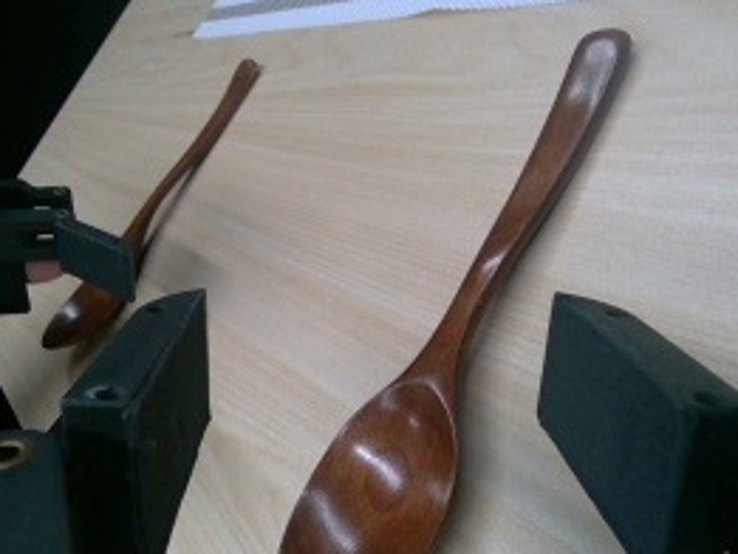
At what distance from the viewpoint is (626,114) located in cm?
17.8

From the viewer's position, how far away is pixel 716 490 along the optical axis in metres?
0.072

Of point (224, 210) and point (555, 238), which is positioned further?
point (224, 210)

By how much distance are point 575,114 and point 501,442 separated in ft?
0.308

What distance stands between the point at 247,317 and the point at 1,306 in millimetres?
112

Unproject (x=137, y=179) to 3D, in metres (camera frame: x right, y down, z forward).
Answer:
(-0.141, -0.059, 0.364)

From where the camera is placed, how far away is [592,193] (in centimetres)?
17.3

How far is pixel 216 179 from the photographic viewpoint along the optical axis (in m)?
0.305

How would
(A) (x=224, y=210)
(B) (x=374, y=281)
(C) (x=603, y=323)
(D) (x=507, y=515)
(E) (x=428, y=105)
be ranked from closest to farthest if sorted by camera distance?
1. (C) (x=603, y=323)
2. (D) (x=507, y=515)
3. (B) (x=374, y=281)
4. (E) (x=428, y=105)
5. (A) (x=224, y=210)

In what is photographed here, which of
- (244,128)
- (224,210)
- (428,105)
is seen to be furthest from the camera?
(244,128)

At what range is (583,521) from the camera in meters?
0.136

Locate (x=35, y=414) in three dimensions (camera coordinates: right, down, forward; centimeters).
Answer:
(-17.5, 7.2, 30.6)

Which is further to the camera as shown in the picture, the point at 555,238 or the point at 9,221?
the point at 9,221

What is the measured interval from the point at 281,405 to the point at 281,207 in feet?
0.295

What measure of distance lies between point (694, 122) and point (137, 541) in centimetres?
16.1

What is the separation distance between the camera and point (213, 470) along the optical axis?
21.0 centimetres

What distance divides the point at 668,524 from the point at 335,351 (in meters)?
0.137

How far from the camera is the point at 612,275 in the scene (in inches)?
6.23

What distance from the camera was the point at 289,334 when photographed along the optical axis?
0.718ft

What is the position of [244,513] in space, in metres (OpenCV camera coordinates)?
(-0.040, 0.076, 0.194)

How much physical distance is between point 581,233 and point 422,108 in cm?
8.9

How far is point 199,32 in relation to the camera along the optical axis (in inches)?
16.34

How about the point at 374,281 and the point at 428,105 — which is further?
the point at 428,105
